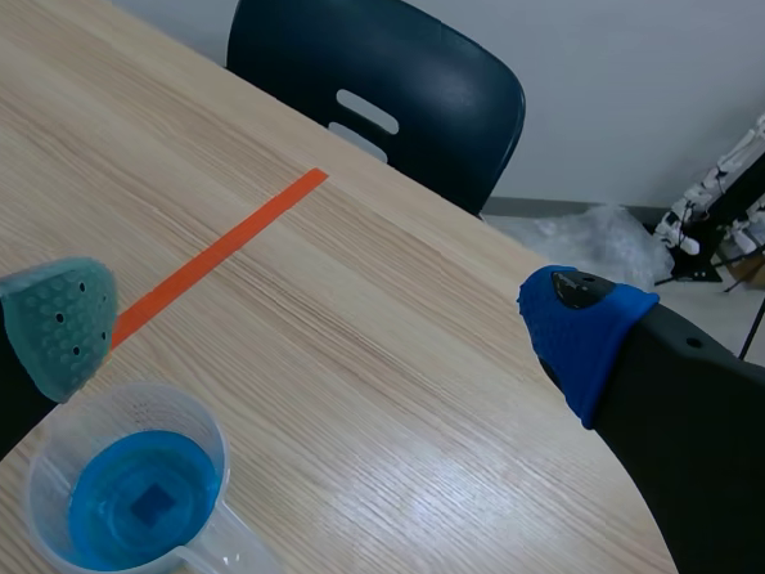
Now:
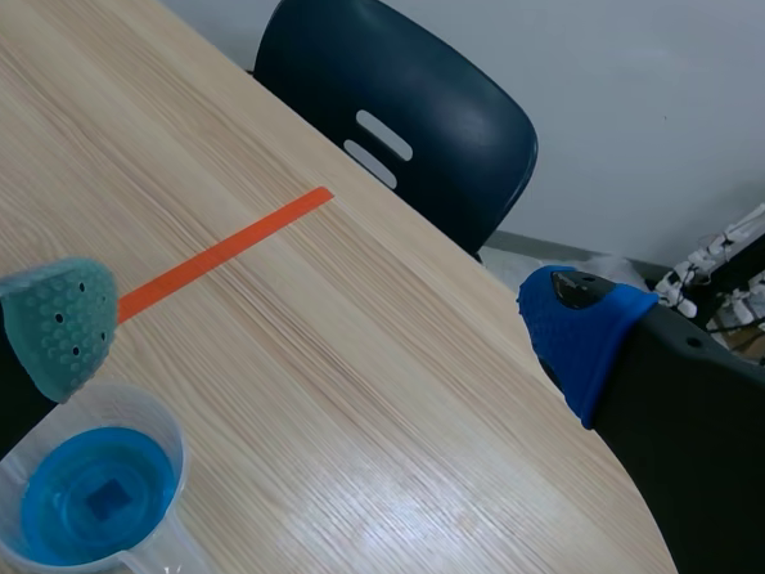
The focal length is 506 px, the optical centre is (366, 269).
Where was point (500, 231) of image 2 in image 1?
[495, 194]
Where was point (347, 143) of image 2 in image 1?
[332, 124]
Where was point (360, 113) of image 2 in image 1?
[340, 93]
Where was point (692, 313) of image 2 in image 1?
[695, 250]
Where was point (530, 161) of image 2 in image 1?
[519, 114]
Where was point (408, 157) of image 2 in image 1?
[394, 131]
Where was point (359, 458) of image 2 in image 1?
[396, 429]
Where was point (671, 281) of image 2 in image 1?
[670, 221]
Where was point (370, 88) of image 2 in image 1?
[347, 65]
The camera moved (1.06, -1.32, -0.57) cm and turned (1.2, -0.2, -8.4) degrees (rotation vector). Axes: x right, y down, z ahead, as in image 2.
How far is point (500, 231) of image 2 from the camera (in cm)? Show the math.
Same point in image 1: (495, 194)
Lens distortion: small
Corrected for the turn = (495, 194) rotated by (-1.2, 0.2, 8.4) degrees = (505, 224)
Disparity in y = 224 - 231 = -7 px, too small to triangulate
Estimated depth ≈ 157.6 cm
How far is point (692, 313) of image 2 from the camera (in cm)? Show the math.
Same point in image 1: (695, 250)
Lens distortion: small
Corrected for the turn = (695, 250) rotated by (-1.2, 0.2, 8.4) degrees = (696, 309)
Disparity in x = 696 - 692 = 4 px, too small to triangulate
Estimated depth ≈ 148.7 cm
